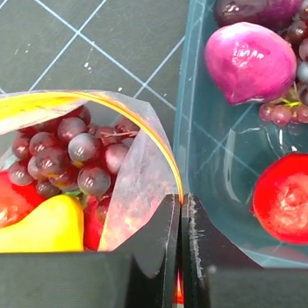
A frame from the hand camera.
Question: What distance separates the blue tray near <232, 155> from the camera? A rough figure will do.
Answer: Approximately 0.34 metres.

Question: Give the depth of the point at <102, 147> relative to the camera. A rough figure will do.
Answer: Approximately 0.24 metres.

Question: what is distance between the point at <158, 225> and the blue tray near <232, 155>
A rough figure will do.
Answer: Approximately 0.25 metres.

Question: So how far away from us is the point at <28, 51> in this picture? A rough figure will do.
Answer: Approximately 0.42 metres.

